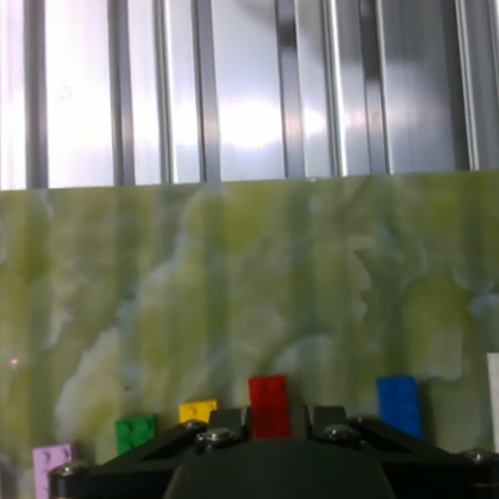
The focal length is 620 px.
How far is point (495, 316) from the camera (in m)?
0.28
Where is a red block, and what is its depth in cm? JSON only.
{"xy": [272, 424], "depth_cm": 26.8}
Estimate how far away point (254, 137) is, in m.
0.29
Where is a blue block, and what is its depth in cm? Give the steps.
Position in the image: (398, 392)
Endpoints: (379, 411), (418, 406)
Span in pixels = sqrt((418 - 379)^2 + (411 - 406)^2) = 39 px
Physical span: about 1.7 cm
Depth = focal length * physical span / span in pixels = 620 * 1.7 / 39 = 27.0 cm
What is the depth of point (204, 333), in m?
0.28
